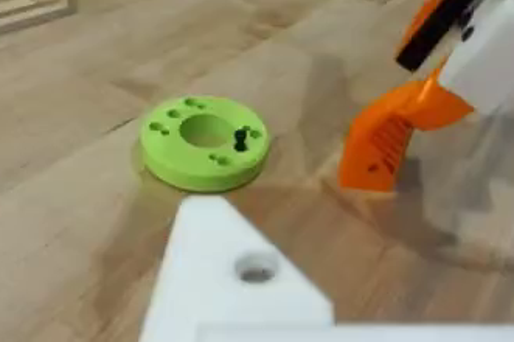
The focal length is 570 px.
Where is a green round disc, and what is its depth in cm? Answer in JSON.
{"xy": [204, 134], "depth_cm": 41.6}
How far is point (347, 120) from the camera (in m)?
0.476
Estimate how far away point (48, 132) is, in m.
0.394
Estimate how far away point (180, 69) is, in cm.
48.7
